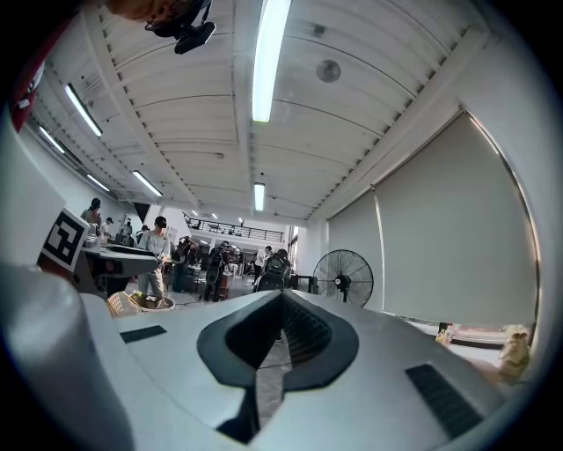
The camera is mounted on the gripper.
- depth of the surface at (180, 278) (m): 3.20
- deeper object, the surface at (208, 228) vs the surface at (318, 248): surface at (208, 228)
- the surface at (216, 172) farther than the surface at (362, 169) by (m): 0.63
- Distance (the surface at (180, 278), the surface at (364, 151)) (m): 5.40
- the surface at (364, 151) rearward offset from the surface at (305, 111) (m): 0.43
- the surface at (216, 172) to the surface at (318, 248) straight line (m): 3.21
